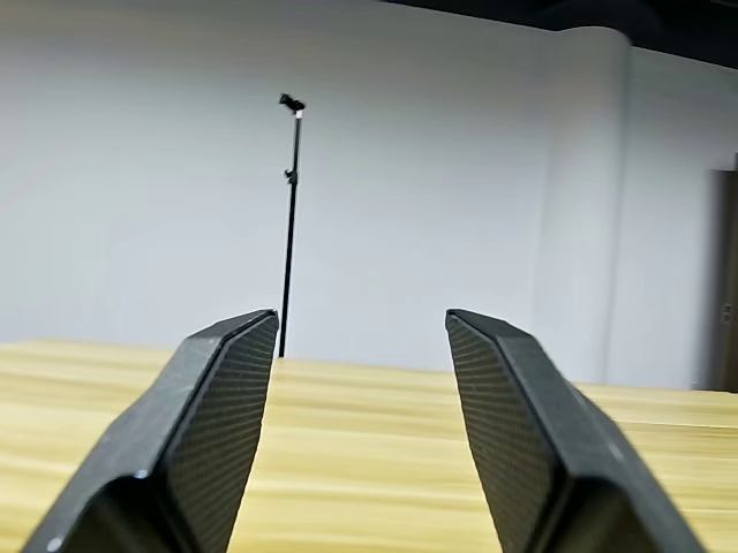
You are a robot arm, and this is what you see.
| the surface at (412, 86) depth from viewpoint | 1.53m |
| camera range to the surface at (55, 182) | 1.41m |
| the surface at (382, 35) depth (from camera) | 1.51m |
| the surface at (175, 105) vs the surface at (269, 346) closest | the surface at (269, 346) |
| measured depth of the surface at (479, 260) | 1.60m |
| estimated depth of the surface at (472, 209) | 1.59m |
